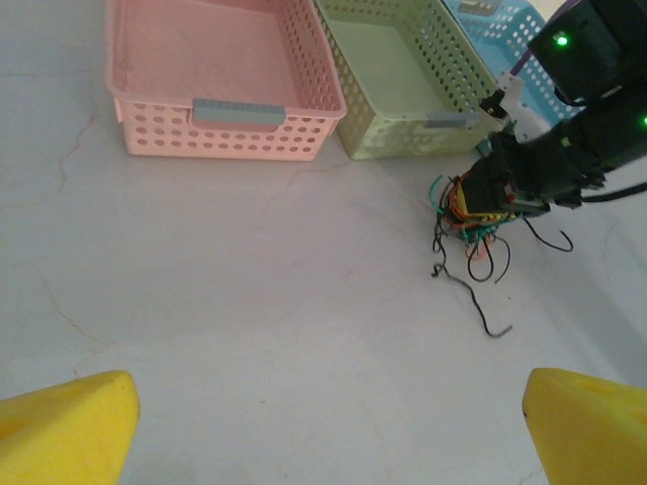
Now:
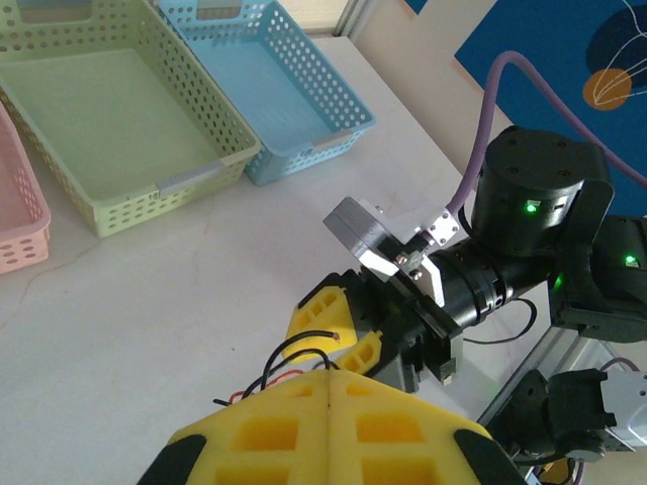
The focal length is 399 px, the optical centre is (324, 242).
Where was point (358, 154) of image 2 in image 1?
hidden
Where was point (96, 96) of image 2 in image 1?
[363, 54]
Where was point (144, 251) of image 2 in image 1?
[384, 181]
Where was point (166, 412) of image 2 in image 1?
[385, 322]
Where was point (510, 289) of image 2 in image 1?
moved
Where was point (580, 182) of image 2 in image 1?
moved
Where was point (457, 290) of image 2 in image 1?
moved
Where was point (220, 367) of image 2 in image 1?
[438, 303]
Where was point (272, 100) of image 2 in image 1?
hidden
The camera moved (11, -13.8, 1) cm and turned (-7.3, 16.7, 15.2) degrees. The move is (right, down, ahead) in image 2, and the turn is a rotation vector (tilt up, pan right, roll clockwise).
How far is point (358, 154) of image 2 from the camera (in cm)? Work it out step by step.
Match in image 1: hidden, so can't triangulate
Depth ≈ 68.2 cm
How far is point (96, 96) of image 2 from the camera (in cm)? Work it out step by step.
Match in image 1: (363, 54)
Lens distortion: small
With the camera's turn undone = (363, 54) rotated by (7.3, -16.7, -15.2) degrees = (181, -8)
Parallax in y = -8 - 96 = -104 px
Pixels from centre = -8 - 242 = -250 px
Depth = (focal length · move down - pixels from centre · move ahead) / parallax = (399 · (-13.8) - (-250) · 1) / (-104) = (-5506.2 - (-250)) / (-104) = -5256.2 / (-104) = 50.5 cm
